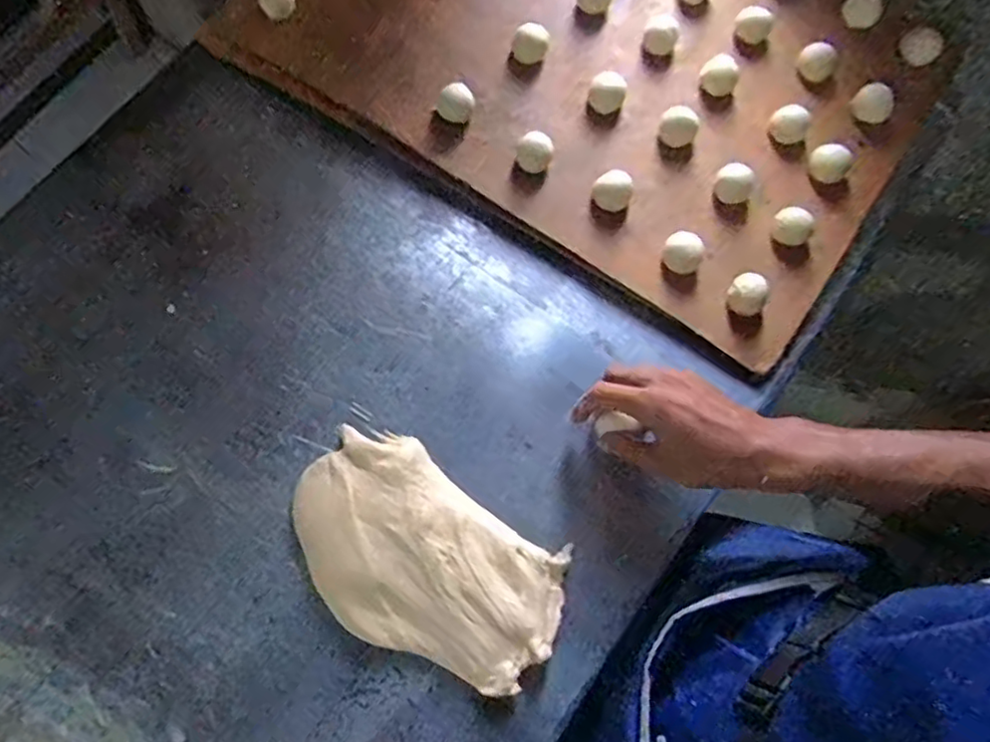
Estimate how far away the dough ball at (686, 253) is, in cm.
55.5
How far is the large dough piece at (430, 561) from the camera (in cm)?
49.4
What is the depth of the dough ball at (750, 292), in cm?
54.9
